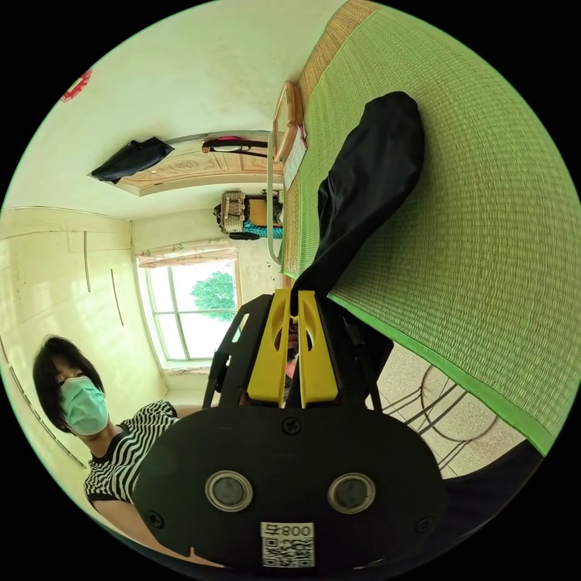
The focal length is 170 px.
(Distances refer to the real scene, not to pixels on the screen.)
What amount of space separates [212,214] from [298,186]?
3.10 meters

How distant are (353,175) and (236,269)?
3610 mm

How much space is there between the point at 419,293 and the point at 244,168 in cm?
248.8

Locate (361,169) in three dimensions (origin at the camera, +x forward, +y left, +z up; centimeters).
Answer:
(30.2, -15.0, 27.9)

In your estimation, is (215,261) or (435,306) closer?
(435,306)

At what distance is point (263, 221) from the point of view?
106.60 inches

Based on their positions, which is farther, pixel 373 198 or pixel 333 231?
pixel 333 231

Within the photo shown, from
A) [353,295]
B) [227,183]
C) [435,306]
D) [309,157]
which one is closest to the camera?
[435,306]

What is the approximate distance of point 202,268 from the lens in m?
3.58

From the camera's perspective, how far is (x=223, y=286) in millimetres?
3835

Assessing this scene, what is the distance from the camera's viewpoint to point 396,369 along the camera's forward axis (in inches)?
40.16

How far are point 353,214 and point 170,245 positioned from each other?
408.4cm

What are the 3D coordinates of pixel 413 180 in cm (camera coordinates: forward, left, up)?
(19.5, -19.1, 18.3)

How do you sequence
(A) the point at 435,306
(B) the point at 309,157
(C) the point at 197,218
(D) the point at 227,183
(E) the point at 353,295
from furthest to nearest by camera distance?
(C) the point at 197,218, (D) the point at 227,183, (B) the point at 309,157, (E) the point at 353,295, (A) the point at 435,306

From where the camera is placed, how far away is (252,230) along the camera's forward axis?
293.9 centimetres

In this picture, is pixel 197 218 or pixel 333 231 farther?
pixel 197 218

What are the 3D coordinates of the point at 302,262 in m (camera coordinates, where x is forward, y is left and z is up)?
(0.776, -0.042, 0.150)

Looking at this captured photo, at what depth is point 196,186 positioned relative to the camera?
1.97 metres

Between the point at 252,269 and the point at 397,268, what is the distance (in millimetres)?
3628

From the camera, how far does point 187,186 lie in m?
1.91

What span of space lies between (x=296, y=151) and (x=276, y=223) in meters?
2.17

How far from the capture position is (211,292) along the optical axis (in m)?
3.84

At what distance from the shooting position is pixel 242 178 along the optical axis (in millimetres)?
2091
